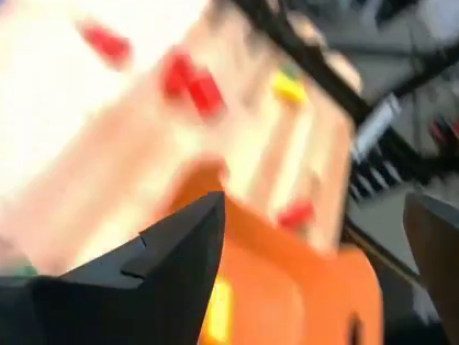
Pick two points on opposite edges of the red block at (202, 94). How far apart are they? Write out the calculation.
Real span ≈ 4.1 cm
Endpoints: (192, 100), (218, 87)
Apparent span = √((218 − 192)² + (100 − 87)²) = 29 px
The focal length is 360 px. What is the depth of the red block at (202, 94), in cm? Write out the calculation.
Depth = focal length × real span / apparent span = 360 × 4.1 / 29 = 50.9 cm
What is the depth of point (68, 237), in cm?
33.9
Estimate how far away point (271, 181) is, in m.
0.556
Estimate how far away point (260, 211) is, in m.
0.515
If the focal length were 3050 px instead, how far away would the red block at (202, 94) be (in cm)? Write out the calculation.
Depth = focal length × real span / apparent span = 3050 × 4.1 / 29 = 431.2 cm
